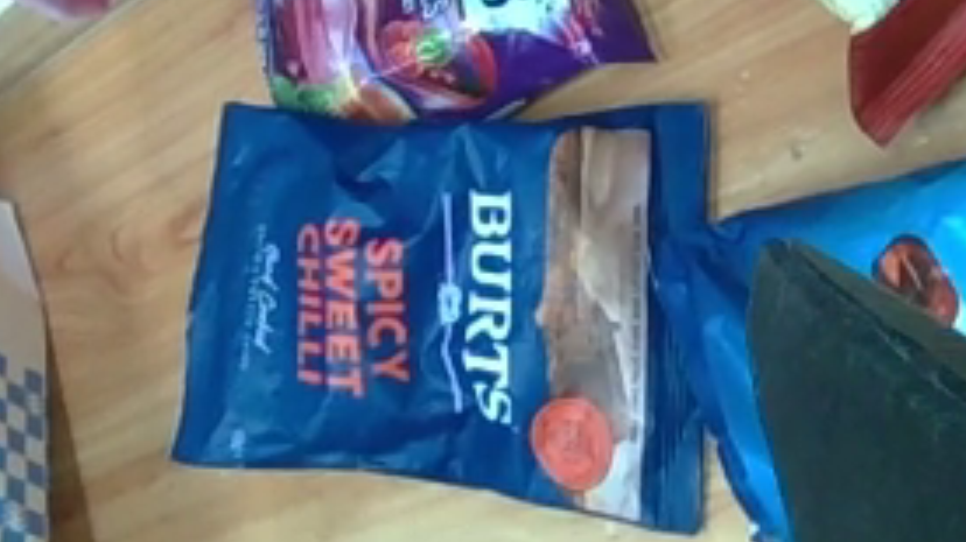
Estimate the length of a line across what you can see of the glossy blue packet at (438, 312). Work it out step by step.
Real size ≈ 12.4 cm
Edges: (437, 481), (441, 128)
Apparent size = √((441 - 437)² + (481 - 128)²) = 353 px
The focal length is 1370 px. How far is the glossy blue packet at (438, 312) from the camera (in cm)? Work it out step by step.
Depth = focal length · real size / apparent size = 1370 · 12.4 / 353 = 48.1 cm
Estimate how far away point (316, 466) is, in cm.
48.2
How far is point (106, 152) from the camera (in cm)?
64.9
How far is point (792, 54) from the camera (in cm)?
43.2
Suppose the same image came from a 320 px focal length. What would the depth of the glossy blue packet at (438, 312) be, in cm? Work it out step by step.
Depth = focal length · real size / apparent size = 320 · 12.4 / 353 = 11.2 cm
